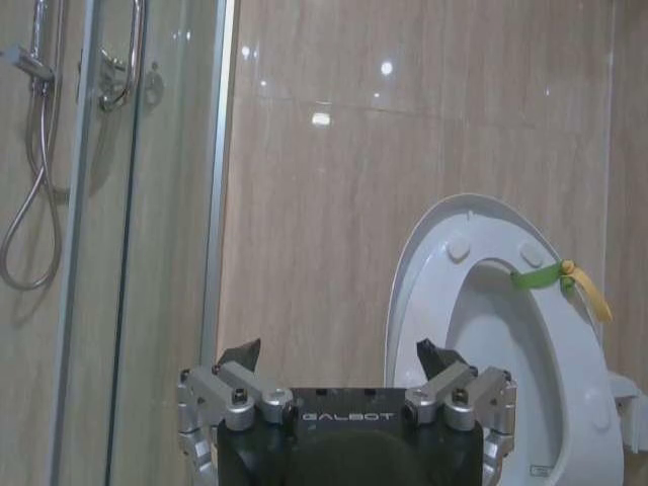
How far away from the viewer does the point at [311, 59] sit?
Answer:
915 mm
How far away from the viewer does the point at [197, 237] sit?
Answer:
842 mm
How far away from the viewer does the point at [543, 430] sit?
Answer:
571 mm
